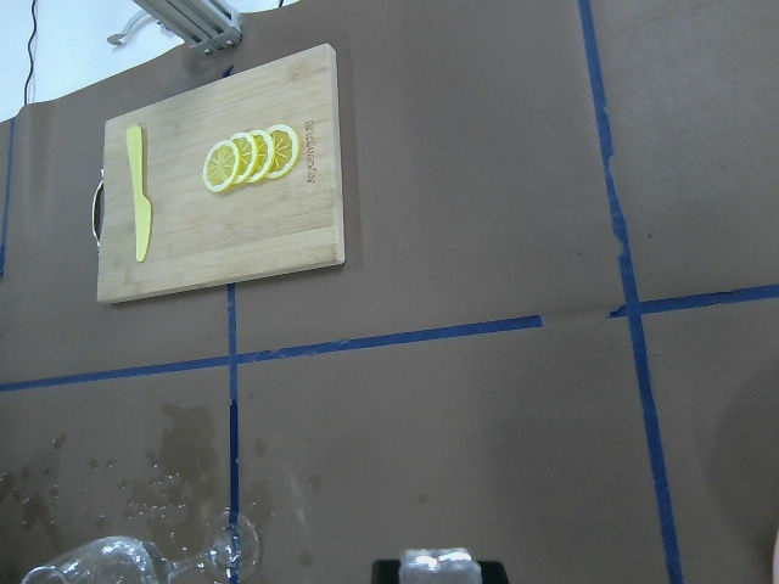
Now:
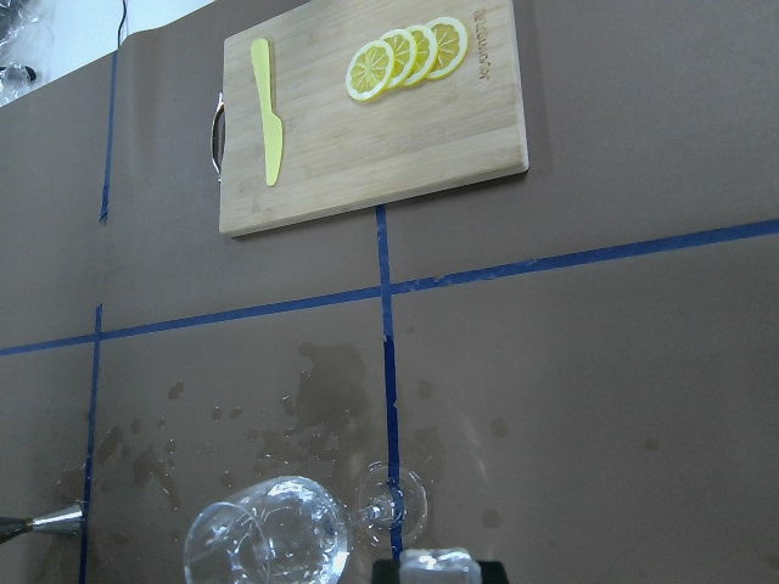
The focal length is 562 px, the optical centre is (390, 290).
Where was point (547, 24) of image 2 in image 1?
[363, 136]
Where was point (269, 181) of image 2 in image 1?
[138, 258]
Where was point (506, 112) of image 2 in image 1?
[326, 214]
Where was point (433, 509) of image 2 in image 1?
[263, 550]
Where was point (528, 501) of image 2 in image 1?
[334, 544]
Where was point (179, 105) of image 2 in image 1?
[68, 176]
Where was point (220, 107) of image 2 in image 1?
[101, 185]
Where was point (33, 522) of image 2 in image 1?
out of view
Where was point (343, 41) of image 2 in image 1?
[203, 136]
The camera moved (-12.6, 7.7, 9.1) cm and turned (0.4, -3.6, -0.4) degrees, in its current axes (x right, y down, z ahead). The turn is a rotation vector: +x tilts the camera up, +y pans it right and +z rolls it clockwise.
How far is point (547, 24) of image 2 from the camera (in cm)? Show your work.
Match in image 1: (363, 136)
Lens distortion: small
Corrected for the turn = (363, 136) rotated by (-0.4, 3.6, 0.4) degrees = (399, 140)
Parallax in x = 399 − 547 = -148 px
Pixels from centre = 399 − 390 = 9 px
Depth = (focal length × move right − pixels from centre × move ahead) / parallax = (562 × (-12.6) − 9 × 9.1) / (-148) = (-7081.2 − 81.9) / (-148) = -7163.1 / (-148) = 48.4 cm
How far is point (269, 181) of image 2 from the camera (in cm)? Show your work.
Match in image 1: (138, 258)
Lens distortion: small
Corrected for the turn = (138, 258) rotated by (-0.4, 3.6, 0.4) degrees = (180, 261)
Parallax in x = 180 − 269 = -89 px
Pixels from centre = 180 − 390 = -210 px
Depth = (focal length × move right − pixels from centre × move ahead) / parallax = (562 × (-12.6) − (-210) × 9.1) / (-89) = (-7081.2 − (-1911)) / (-89) = -5170.2 / (-89) = 58.1 cm
